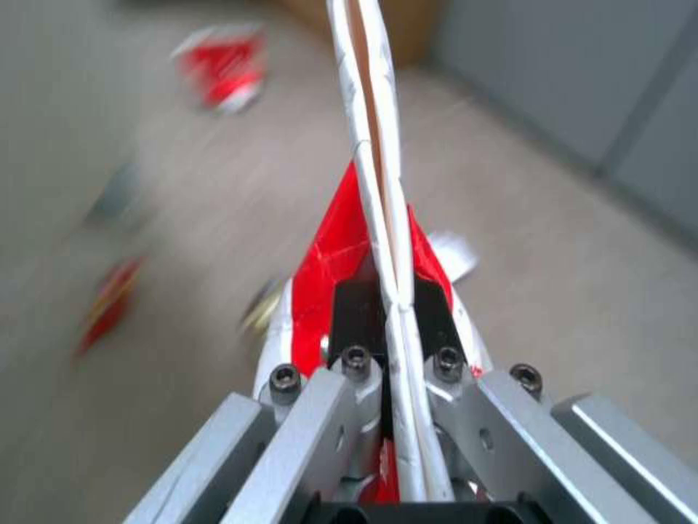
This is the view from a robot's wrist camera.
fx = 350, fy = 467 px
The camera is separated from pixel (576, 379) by 52.0 cm.
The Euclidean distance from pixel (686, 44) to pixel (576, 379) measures 60.6 cm.
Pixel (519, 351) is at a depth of 52.3 cm.
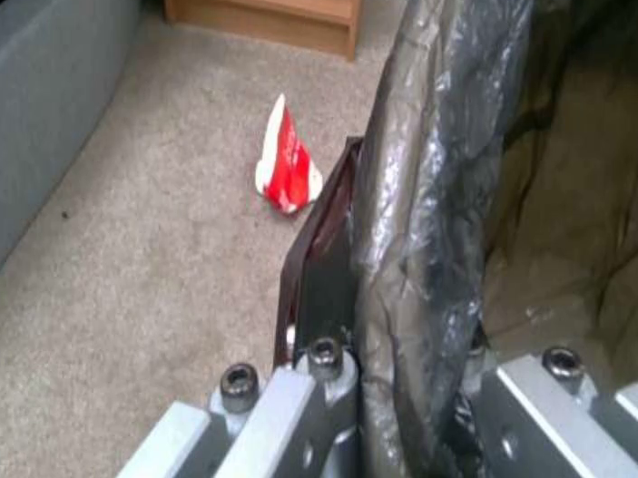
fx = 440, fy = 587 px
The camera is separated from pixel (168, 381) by 50.5 cm.
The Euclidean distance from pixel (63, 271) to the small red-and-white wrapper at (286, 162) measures 31.0 cm.
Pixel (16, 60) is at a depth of 52.1 cm.
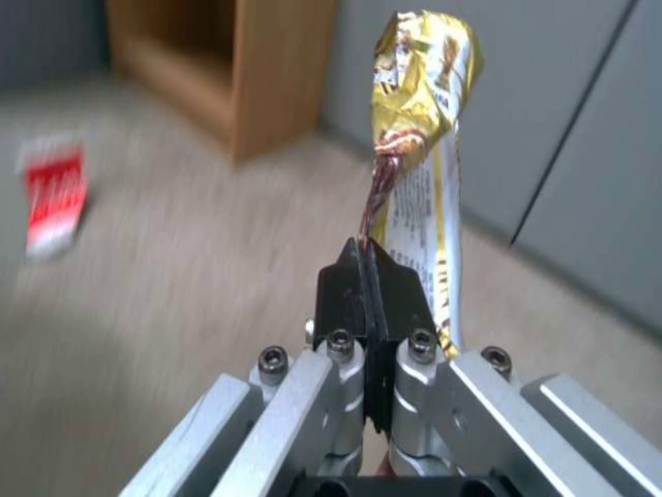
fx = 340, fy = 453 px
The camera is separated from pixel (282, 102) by 77.0 cm.
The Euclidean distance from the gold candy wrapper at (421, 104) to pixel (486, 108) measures 68.2 cm.
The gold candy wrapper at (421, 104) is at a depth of 13.6 cm.
